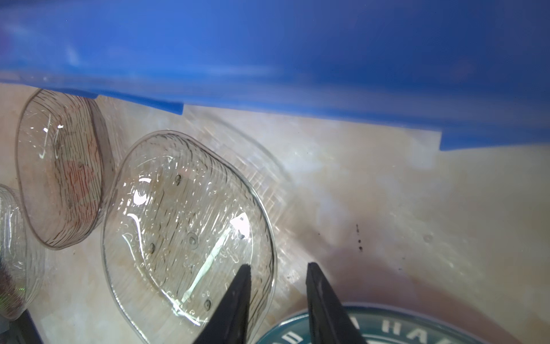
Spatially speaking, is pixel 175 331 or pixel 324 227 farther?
pixel 175 331

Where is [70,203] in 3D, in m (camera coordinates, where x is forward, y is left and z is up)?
(0.207, 0.224, -0.039)

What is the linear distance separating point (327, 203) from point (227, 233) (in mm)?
74

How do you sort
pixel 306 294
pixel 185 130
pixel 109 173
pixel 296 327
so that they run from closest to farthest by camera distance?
pixel 306 294 → pixel 296 327 → pixel 185 130 → pixel 109 173

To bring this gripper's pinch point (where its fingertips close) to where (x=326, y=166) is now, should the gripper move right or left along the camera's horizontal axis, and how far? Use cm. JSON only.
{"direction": "right", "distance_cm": 3.0}

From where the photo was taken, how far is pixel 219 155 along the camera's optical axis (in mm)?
139

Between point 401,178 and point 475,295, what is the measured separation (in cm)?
6.0

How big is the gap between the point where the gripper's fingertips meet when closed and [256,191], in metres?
0.050

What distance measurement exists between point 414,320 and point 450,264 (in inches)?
1.23

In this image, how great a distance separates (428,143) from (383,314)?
80 millimetres

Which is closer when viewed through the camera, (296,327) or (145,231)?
(296,327)

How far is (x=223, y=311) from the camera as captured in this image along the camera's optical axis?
0.215 ft

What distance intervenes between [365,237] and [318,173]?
41mm

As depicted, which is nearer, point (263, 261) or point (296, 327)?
point (296, 327)

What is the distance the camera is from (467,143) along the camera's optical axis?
0.090 m

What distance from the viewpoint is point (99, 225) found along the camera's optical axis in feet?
0.626

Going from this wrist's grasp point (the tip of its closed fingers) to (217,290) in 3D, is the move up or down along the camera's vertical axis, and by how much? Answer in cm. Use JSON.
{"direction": "down", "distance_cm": 3.7}

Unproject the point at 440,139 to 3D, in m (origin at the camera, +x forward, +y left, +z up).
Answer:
(0.094, -0.079, 0.011)

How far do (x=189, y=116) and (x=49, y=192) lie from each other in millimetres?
217

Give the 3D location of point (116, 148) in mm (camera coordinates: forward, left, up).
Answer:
(179, 150, 14)

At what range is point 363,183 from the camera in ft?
0.349

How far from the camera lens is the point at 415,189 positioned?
0.098 meters

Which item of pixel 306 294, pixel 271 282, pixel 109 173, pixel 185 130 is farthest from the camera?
pixel 109 173

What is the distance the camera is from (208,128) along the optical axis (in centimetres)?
14.2

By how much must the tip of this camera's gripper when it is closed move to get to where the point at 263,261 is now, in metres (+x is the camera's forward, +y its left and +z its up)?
(0.035, 0.008, -0.010)

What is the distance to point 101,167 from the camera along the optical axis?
7.36 inches

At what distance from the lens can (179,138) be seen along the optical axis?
0.152 meters
